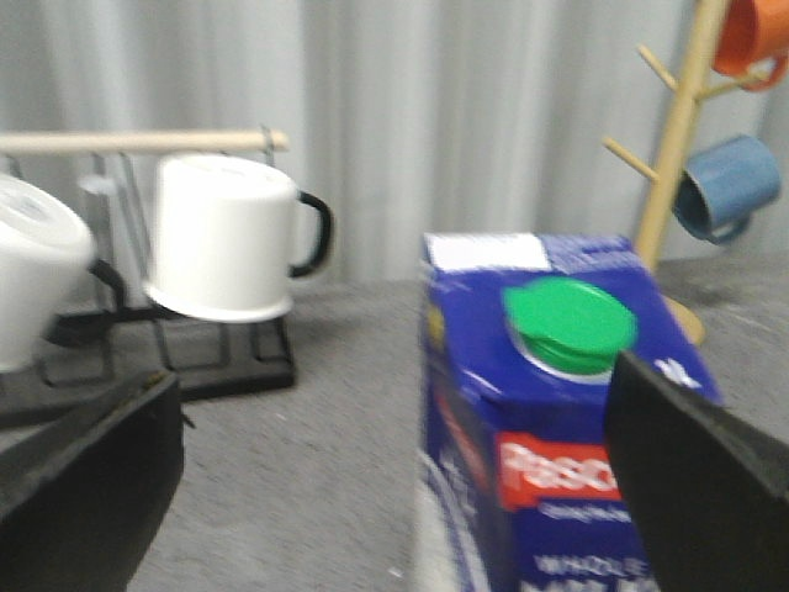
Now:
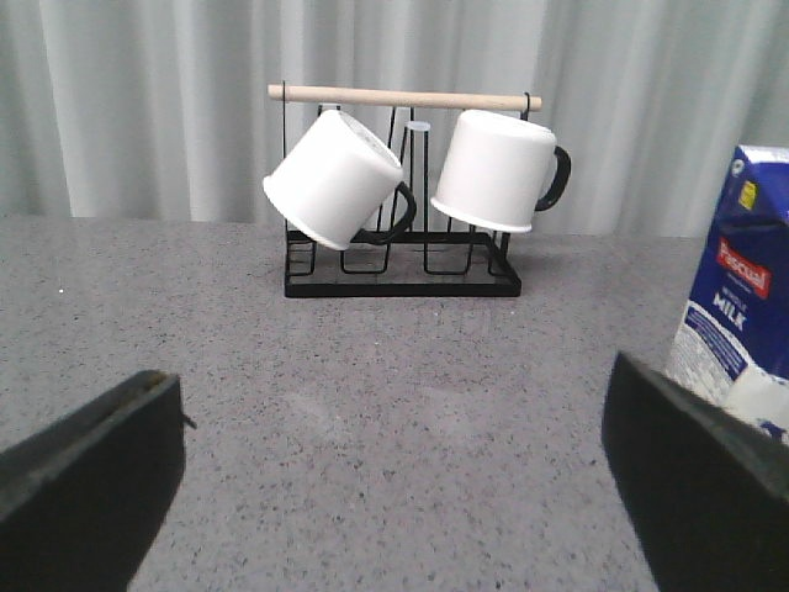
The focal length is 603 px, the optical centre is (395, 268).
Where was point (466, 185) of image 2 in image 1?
[176, 264]
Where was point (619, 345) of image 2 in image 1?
[406, 454]
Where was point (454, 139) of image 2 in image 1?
[158, 201]
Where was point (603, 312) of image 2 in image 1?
[395, 398]
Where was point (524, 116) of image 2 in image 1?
[269, 158]
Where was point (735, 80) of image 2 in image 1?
[543, 97]
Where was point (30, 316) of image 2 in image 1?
out of view
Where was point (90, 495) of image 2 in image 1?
on the gripper
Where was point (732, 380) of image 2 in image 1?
out of view
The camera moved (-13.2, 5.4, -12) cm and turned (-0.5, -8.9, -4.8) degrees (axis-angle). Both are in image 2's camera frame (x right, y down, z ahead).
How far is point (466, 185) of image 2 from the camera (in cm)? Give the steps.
Match in image 1: (176, 264)
Lens distortion: small
Without the rotation = (176, 264) rotated by (0.5, 8.9, 4.8) degrees = (278, 245)
Parallax in x = 278 - 466 = -188 px
Pixels from centre = 278 - 395 = -117 px
Depth = (focal length × move right - pixels from centre × move ahead) / parallax = (603 × (-13.2) - (-117) × (-12)) / (-188) = (-7959.6 - 1404) / (-188) = -9363.6 / (-188) = 49.8 cm
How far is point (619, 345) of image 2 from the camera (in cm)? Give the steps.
Match in image 1: (406, 454)
Lens distortion: small
Without the rotation = (406, 454) rotated by (0.5, 8.9, 4.8) degrees = (485, 455)
Parallax in x = 485 - 619 = -134 px
Pixels from centre = 485 - 395 = 90 px
Depth = (focal length × move right - pixels from centre × move ahead) / parallax = (603 × (-13.2) - 90 × (-12)) / (-134) = (-7959.6 - (-1080)) / (-134) = -6879.6 / (-134) = 51.3 cm
